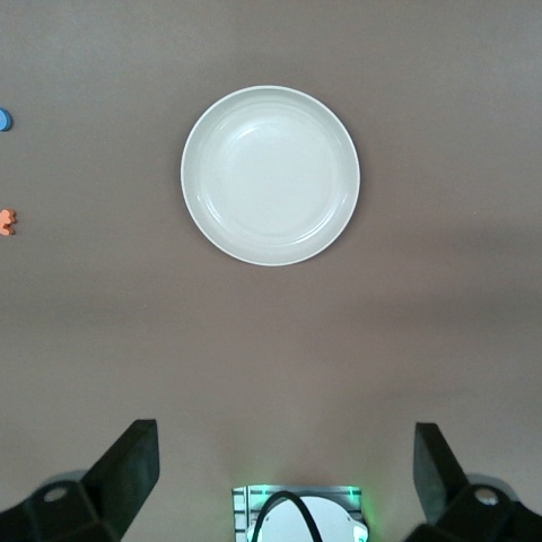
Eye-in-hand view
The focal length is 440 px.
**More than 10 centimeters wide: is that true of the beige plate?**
yep

